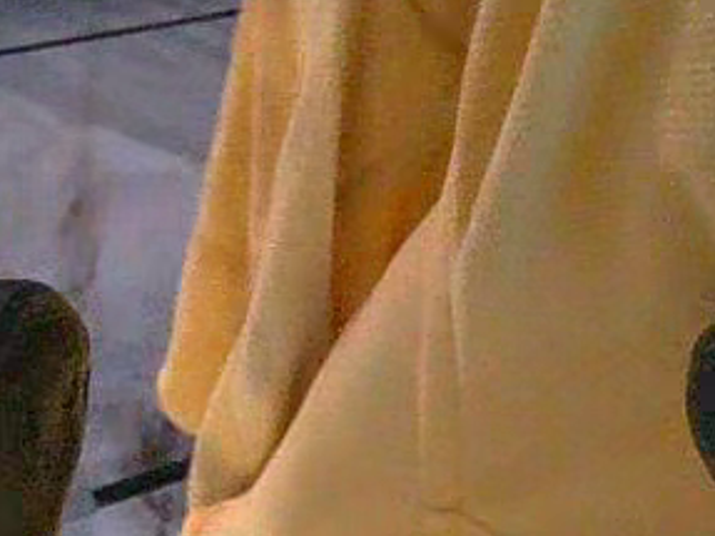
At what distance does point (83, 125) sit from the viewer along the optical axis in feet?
3.65

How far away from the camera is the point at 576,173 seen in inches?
4.17

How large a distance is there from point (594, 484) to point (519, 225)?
0.03 m

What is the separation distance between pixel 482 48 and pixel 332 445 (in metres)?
0.07

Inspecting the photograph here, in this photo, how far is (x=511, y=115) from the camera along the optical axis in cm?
10.6

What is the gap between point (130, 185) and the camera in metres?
1.06

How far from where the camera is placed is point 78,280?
971 millimetres

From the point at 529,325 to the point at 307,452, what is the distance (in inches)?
2.47

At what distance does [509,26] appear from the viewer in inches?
4.64

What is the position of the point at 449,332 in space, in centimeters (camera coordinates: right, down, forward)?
(1.3, 0.9, 13.9)

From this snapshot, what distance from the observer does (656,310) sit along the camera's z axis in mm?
105

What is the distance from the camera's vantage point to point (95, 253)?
99.4 cm

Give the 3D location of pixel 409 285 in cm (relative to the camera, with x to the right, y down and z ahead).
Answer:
(0.7, 0.2, 13.4)

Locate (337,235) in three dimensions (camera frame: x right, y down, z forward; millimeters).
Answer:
(-3, -5, 167)

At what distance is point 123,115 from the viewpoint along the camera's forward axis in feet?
3.72
